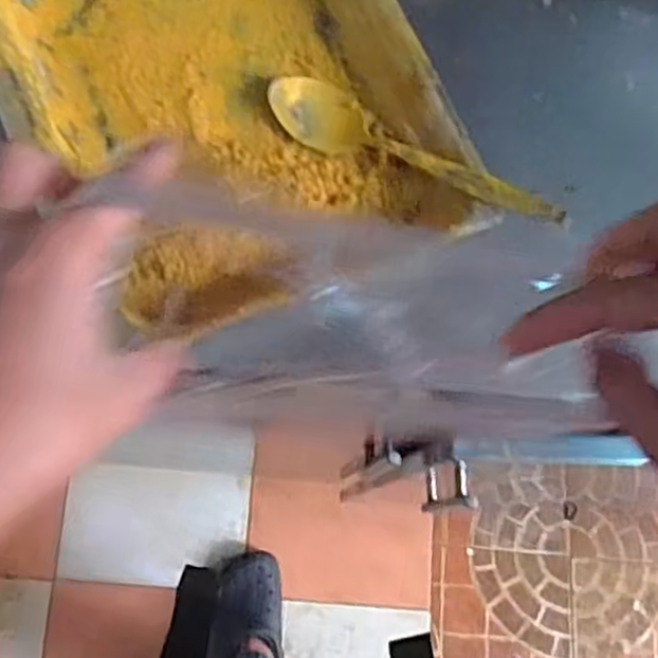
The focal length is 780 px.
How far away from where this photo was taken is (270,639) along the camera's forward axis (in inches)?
44.26

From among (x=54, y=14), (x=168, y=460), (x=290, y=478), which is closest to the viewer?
(x=54, y=14)

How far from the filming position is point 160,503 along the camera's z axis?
3.732 ft

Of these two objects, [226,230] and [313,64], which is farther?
[313,64]

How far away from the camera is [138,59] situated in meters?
0.472

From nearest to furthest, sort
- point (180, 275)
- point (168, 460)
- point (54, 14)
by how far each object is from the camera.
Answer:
1. point (180, 275)
2. point (54, 14)
3. point (168, 460)

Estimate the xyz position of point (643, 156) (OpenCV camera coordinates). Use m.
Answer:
(0.189, -0.105, 0.488)

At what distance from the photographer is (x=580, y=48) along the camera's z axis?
1.670 feet

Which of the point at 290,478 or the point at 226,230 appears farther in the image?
the point at 290,478

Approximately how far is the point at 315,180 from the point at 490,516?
0.944 m

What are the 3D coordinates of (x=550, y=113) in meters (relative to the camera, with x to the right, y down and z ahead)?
(0.136, -0.134, 0.495)

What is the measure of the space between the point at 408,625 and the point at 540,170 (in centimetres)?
92.3

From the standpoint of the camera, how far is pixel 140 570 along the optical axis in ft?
3.764

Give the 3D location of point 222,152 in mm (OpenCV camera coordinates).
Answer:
(-64, -104, 453)

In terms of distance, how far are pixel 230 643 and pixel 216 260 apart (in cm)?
82.5

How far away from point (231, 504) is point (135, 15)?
0.885 metres

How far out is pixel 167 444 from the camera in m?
1.128

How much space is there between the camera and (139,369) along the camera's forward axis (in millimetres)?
252

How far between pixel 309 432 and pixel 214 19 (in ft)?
2.780

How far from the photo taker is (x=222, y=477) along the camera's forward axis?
3.969 ft

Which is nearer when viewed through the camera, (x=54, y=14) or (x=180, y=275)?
(x=180, y=275)

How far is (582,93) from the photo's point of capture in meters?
0.499

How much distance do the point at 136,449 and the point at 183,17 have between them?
0.746 m
